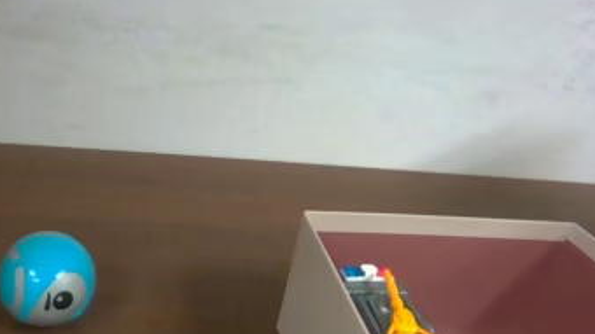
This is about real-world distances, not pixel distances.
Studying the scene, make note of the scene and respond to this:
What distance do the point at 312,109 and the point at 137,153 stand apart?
196 millimetres

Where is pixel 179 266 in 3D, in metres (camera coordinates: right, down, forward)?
(-0.091, 0.077, 0.426)

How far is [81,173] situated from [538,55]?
0.508m

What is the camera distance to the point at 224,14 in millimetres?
571

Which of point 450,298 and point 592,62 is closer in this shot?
point 450,298

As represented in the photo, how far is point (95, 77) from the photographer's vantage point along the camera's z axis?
0.561 m

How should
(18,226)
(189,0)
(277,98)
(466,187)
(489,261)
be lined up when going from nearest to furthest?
(489,261)
(18,226)
(189,0)
(277,98)
(466,187)

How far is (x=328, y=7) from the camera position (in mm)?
596

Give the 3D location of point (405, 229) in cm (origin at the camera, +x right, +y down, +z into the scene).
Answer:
(6.5, 4.0, 36.6)

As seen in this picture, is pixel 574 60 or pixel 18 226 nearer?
pixel 18 226

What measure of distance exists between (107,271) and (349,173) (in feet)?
1.083

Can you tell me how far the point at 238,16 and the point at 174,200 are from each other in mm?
194

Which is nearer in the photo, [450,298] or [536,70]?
[450,298]

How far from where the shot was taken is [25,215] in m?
0.445

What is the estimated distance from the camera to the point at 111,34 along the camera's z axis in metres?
0.549

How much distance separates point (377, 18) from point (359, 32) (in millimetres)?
22

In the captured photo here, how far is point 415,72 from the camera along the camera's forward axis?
2.135ft

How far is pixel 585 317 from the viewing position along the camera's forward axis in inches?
15.60

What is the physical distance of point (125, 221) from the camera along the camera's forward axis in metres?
0.471

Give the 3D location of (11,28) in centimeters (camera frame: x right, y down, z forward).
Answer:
(-27.2, -13.3, 52.1)

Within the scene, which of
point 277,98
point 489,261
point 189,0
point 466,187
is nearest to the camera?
point 489,261

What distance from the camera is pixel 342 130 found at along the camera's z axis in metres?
0.657

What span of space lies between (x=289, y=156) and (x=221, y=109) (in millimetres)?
98
